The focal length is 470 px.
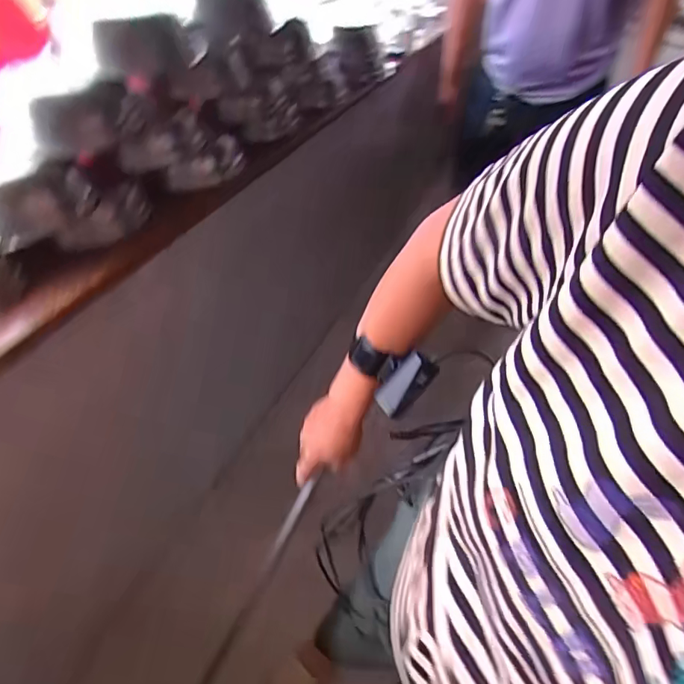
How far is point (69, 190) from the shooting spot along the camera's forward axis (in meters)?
0.698

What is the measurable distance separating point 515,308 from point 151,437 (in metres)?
0.853

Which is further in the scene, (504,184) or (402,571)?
(402,571)

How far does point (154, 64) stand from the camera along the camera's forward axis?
692mm

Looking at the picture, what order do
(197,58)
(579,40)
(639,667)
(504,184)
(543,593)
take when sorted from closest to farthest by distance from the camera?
(639,667) < (543,593) < (504,184) < (197,58) < (579,40)

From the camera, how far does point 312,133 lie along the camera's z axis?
113.0cm

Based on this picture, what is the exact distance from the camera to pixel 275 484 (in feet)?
3.383

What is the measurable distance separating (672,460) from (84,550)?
41.07 inches

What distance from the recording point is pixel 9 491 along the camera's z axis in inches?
34.62

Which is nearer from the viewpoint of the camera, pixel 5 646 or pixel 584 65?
pixel 5 646

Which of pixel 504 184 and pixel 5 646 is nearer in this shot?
pixel 504 184

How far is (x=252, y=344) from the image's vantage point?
0.886 metres

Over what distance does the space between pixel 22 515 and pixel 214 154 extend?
76.0cm

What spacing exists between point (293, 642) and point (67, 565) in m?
0.472

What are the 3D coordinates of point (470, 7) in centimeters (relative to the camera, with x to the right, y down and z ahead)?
(37.3, -97.3, 138.1)

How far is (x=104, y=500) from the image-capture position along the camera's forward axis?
95.2 cm

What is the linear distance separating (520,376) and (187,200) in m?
0.740

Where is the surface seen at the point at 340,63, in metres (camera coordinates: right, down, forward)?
(-0.004, -0.658, 1.123)

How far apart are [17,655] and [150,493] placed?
1.120 ft

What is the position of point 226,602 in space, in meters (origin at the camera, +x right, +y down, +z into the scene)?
(-0.244, 0.552, 1.003)

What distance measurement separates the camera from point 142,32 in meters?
0.637

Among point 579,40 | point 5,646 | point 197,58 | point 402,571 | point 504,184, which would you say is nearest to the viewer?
point 504,184

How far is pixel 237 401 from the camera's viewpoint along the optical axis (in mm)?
963
